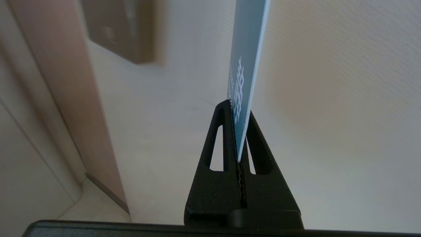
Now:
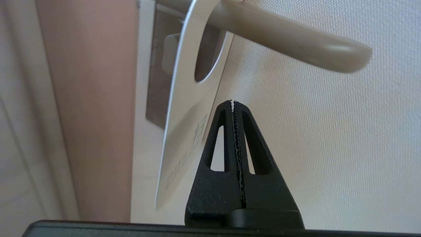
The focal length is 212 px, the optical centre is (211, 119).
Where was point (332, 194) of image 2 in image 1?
[272, 105]
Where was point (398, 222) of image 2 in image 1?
[342, 129]
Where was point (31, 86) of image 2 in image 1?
out of view
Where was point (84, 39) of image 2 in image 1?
out of view
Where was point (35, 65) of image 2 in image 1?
out of view
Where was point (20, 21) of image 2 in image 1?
out of view
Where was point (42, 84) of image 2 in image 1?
out of view
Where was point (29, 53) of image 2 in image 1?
out of view
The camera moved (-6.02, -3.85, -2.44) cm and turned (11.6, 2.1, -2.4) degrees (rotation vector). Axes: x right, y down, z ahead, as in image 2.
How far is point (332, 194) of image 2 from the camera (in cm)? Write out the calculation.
Match in image 1: (272, 105)
Lens distortion: small
Without the rotation = (272, 105) rotated by (-11.6, -2.1, 2.4) degrees = (264, 150)
Disparity in x = 264 − 332 = -68 px
Pixels from centre = 264 − 211 = 53 px
Depth = (focal length × move right − pixels from centre × move ahead) / disparity = (212 × (-6.02) − 53 × (-2.44)) / (-68) = (-1276.24 − (-129.32)) / (-68) = -1146.92 / (-68) = 16.9 cm
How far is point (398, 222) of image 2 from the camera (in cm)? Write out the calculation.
Match in image 1: (342, 129)
Lens distortion: small
Without the rotation = (342, 129) rotated by (-11.6, -2.1, 2.4) degrees = (334, 178)
Disparity in x = 334 − 398 = -64 px
Pixels from centre = 334 − 211 = 123 px
Depth = (focal length × move right − pixels from centre × move ahead) / disparity = (212 × (-6.02) − 123 × (-2.44)) / (-64) = (-1276.24 − (-300.12)) / (-64) = -976.12 / (-64) = 15.3 cm
